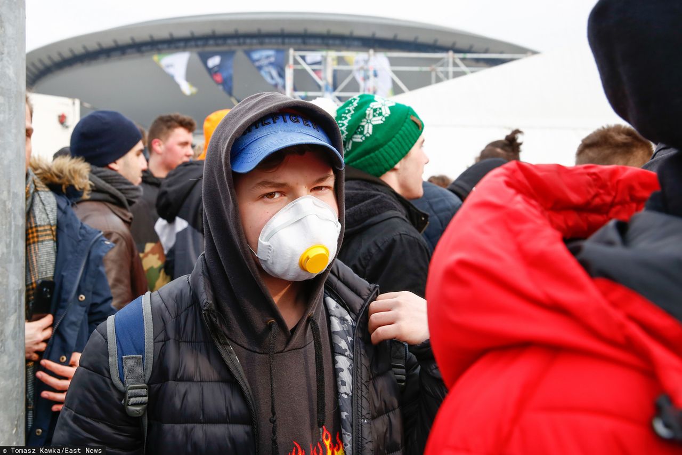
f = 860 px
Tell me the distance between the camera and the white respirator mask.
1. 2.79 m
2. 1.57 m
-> 2
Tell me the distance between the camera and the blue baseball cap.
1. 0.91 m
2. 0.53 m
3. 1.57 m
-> 3
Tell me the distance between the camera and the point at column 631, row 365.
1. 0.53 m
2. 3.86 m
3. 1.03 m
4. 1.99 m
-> 3
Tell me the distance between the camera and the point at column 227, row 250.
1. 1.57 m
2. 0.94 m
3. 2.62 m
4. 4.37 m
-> 1
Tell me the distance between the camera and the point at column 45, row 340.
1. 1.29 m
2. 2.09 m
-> 2
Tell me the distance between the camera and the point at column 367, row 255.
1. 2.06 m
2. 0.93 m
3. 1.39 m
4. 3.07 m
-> 1
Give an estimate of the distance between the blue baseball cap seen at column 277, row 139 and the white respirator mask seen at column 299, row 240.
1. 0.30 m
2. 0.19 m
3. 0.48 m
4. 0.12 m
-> 2
